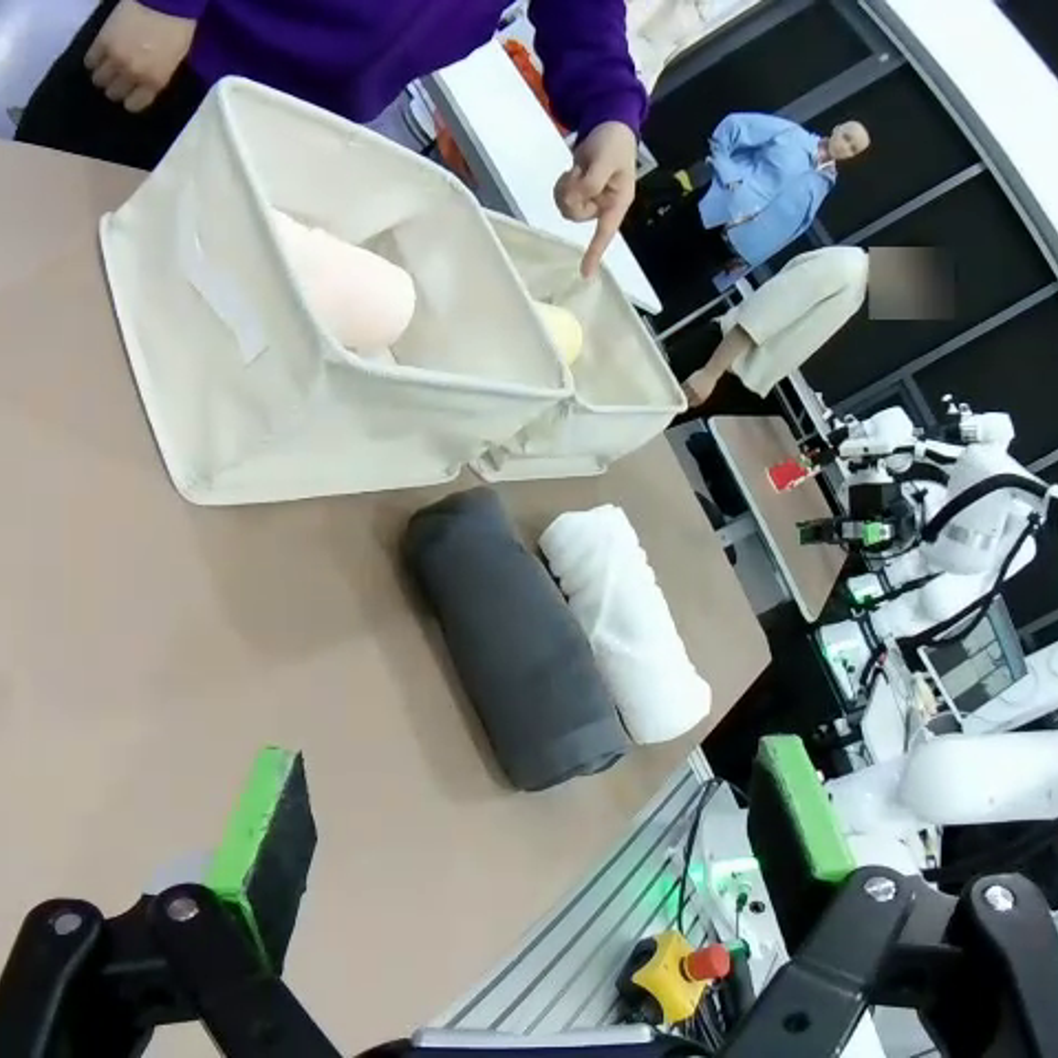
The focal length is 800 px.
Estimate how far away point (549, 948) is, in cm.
69.3
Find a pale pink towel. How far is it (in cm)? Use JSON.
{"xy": [347, 283], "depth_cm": 52.5}
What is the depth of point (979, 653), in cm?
261.5
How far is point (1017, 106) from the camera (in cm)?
315.2
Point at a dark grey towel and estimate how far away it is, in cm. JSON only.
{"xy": [508, 640], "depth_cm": 50.9}
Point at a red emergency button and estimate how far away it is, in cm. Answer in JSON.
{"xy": [664, 964], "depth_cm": 73.6}
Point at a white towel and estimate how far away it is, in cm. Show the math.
Position in the image: (629, 616)
Edges: (574, 512), (682, 734)
Size in pixels = √((682 − 574)² + (734 − 512)²) = 247 px
Actual size ≈ 20.9 cm
Distance from the camera = focal length × actual size / size in pixels = 800 × 20.9 / 247 = 67.7 cm
